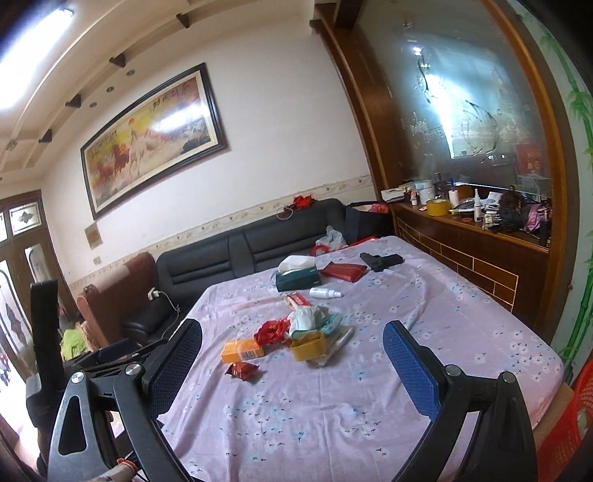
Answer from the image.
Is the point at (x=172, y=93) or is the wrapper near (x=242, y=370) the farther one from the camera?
The point at (x=172, y=93).
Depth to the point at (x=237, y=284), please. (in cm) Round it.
96 centimeters.
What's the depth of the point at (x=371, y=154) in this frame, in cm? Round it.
153 centimeters.
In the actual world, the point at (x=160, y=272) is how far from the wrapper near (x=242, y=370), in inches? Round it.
75 inches.
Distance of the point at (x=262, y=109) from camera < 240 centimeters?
Yes.
